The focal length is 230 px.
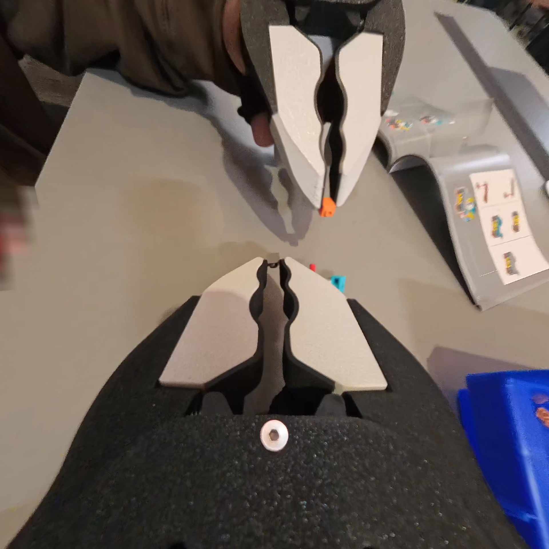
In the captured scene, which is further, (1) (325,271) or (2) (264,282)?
(1) (325,271)

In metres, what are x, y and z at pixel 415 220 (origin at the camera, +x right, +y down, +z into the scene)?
(0.147, -0.056, 0.240)

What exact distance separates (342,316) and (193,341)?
5.4 centimetres

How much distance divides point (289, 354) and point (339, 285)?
4.60 inches

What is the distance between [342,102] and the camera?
131 millimetres

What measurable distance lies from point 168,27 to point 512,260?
0.381 m

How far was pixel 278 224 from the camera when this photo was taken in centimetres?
20.9

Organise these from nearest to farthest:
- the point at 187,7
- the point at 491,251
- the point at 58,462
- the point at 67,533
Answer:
the point at 67,533 → the point at 58,462 → the point at 187,7 → the point at 491,251

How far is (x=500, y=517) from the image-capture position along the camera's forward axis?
43 mm

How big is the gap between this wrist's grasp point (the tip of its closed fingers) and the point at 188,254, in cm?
7.8

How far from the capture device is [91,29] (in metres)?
0.201

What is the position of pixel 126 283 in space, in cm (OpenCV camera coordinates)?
(-10.6, 0.7, 16.6)

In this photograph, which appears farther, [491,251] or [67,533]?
[491,251]

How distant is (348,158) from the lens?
13.4 centimetres

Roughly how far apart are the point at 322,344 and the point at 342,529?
43 millimetres

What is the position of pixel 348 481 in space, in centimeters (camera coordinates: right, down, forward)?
(1.4, 3.9, 4.4)

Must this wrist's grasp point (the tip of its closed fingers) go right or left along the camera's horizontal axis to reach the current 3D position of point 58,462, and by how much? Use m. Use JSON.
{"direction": "left", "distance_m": 0.115}

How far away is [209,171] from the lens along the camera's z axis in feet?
0.719

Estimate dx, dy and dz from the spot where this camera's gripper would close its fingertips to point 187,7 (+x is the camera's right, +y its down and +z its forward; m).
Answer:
(-0.068, -0.199, 0.034)

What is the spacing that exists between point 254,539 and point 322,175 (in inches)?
5.53

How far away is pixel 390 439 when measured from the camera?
1.97 inches

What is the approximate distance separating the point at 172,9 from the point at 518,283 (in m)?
0.389

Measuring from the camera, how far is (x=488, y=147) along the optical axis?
260mm

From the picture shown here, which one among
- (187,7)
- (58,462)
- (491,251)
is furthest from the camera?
(491,251)

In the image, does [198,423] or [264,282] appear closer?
[198,423]

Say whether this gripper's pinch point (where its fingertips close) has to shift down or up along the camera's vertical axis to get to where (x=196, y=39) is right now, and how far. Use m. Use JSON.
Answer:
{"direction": "up", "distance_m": 0.184}

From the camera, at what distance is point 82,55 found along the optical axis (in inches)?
8.65
